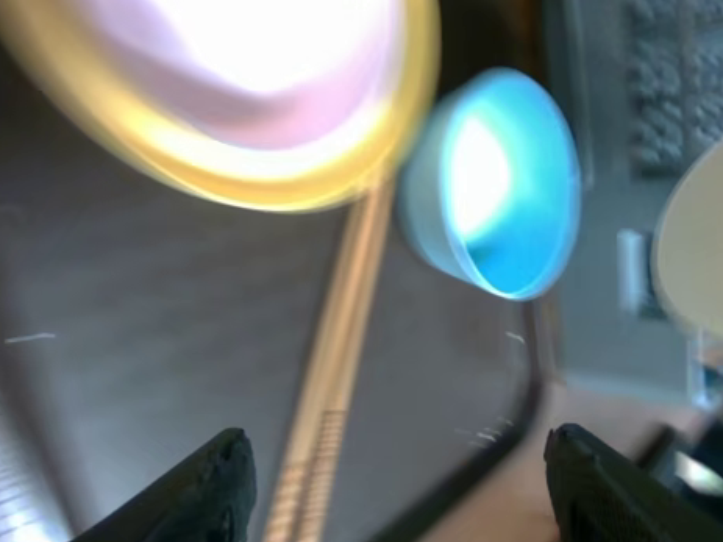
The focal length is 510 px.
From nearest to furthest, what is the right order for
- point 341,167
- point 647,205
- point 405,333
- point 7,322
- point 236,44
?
point 7,322, point 236,44, point 341,167, point 405,333, point 647,205

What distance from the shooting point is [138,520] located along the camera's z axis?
0.215 feet

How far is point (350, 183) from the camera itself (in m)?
0.24

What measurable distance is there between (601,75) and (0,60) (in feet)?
1.04

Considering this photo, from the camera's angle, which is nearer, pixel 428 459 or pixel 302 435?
pixel 302 435

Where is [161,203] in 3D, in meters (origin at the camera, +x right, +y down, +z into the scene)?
(-0.077, -0.026, 0.203)

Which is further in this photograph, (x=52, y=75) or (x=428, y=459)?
(x=428, y=459)

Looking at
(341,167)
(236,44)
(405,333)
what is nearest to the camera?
(236,44)

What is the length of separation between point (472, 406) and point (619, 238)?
154 millimetres

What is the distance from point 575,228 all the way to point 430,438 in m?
0.18

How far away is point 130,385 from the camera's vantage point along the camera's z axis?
199mm

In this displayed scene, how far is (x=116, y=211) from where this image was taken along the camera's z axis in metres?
0.19

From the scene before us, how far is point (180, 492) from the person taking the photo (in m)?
0.07

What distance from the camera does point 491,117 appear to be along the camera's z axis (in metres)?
0.29

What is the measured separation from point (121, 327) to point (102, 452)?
4.7 cm

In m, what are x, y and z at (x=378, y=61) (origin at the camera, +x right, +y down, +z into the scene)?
(0.009, -0.104, 0.251)

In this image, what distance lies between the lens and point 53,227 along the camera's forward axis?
0.18 metres

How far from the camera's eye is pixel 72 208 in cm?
18.4

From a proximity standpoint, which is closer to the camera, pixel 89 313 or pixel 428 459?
pixel 89 313

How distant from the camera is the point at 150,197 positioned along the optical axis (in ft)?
0.66

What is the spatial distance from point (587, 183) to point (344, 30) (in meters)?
0.20

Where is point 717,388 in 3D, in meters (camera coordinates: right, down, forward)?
(0.262, 0.086, 0.352)

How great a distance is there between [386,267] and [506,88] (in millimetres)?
116
